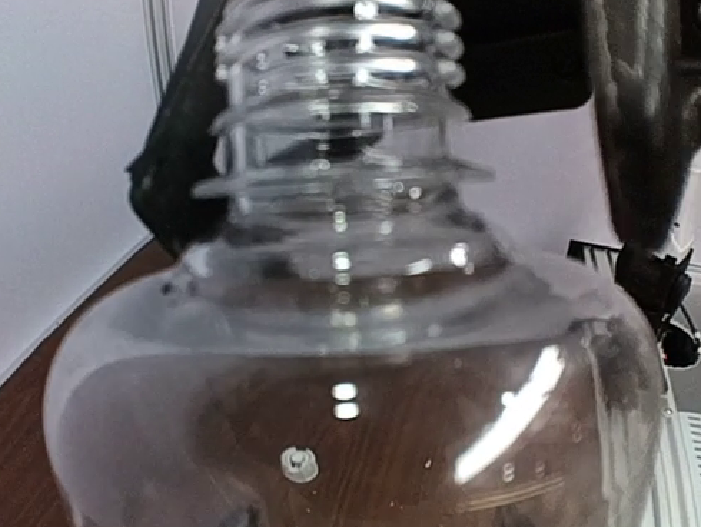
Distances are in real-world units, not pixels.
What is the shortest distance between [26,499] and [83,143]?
493 mm

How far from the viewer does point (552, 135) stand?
0.652 meters

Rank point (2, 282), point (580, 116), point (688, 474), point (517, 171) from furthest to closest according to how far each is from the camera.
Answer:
1. point (517, 171)
2. point (580, 116)
3. point (2, 282)
4. point (688, 474)

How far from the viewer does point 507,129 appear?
0.662 m

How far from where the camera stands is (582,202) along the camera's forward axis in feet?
2.280

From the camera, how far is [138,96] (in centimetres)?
72.7

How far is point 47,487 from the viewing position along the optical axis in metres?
0.383

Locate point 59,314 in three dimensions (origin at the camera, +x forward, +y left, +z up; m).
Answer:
(0.619, 0.428, -0.071)

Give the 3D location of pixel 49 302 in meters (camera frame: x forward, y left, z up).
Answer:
(0.604, 0.436, -0.054)

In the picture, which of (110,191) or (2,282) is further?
(110,191)

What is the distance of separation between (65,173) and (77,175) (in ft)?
0.087

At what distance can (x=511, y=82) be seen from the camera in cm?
10.4

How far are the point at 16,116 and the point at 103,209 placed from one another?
0.223 metres

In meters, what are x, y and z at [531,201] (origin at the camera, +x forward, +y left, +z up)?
(0.709, -0.280, 0.098)

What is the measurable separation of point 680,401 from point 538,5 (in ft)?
1.743

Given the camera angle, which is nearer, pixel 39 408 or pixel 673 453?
pixel 673 453

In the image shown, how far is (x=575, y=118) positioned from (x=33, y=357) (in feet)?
2.700

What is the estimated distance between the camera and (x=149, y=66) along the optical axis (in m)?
0.737

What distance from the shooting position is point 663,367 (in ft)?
1.595

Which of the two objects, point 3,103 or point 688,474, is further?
point 3,103

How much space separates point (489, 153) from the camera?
68.4 cm

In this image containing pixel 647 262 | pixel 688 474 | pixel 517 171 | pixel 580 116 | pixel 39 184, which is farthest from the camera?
pixel 517 171

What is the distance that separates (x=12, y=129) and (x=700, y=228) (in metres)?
1.003
